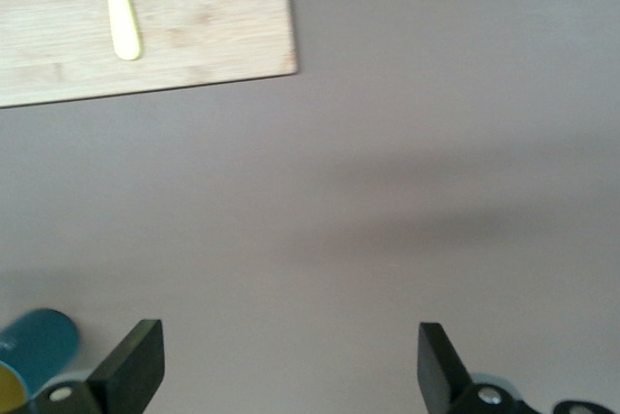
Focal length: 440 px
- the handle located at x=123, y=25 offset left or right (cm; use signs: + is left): +18.3
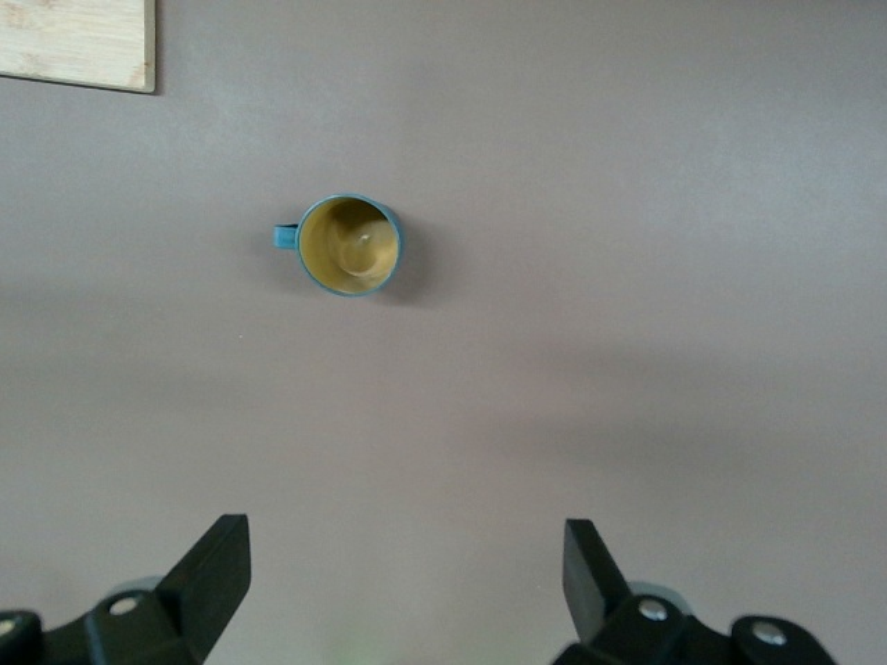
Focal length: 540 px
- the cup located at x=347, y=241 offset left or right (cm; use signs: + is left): +8.2
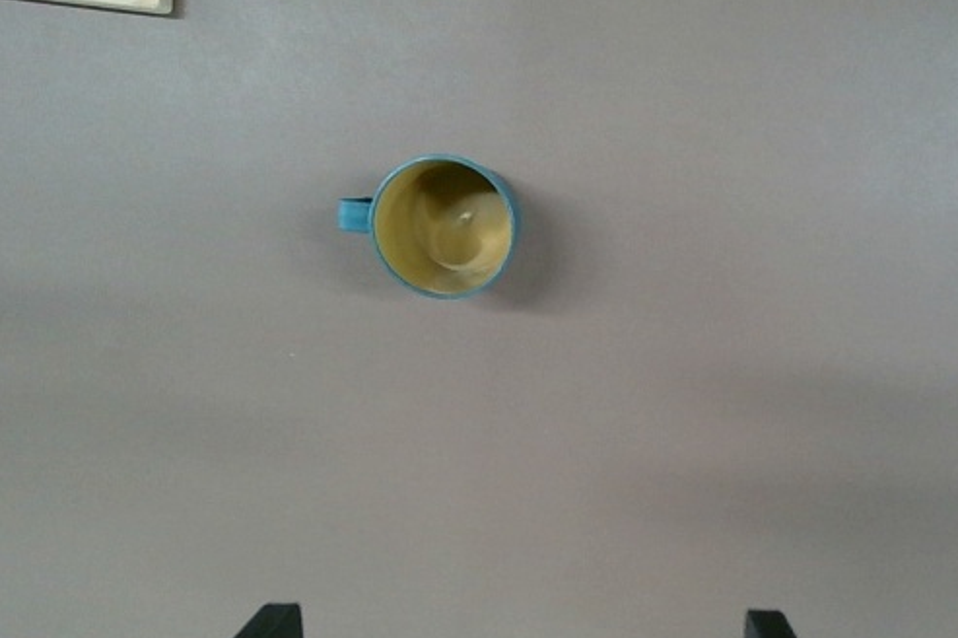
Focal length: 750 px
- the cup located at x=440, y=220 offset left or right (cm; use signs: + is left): +8.3
